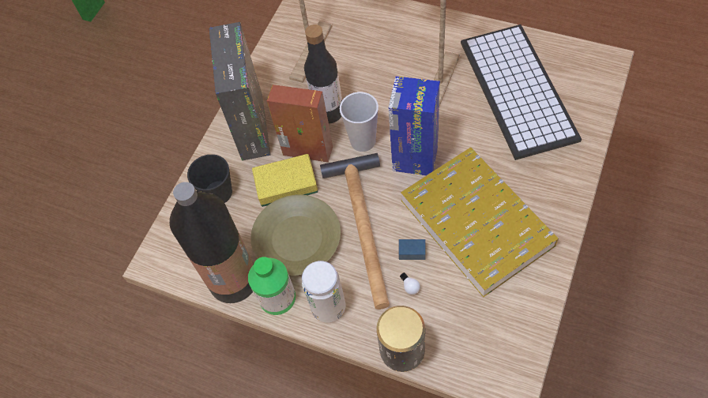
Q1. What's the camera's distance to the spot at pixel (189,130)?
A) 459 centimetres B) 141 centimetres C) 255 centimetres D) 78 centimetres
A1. C

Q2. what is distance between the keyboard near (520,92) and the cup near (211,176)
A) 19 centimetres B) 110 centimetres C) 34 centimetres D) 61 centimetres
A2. D

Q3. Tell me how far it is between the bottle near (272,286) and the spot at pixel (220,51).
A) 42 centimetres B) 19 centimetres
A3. A

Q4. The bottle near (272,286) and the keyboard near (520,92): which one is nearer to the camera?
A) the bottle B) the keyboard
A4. A

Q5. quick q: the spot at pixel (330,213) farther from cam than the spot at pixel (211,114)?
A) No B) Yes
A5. A

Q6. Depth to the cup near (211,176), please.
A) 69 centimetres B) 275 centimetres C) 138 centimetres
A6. C

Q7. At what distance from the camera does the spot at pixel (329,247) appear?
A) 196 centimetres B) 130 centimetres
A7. B

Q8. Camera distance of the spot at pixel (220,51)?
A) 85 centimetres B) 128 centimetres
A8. B

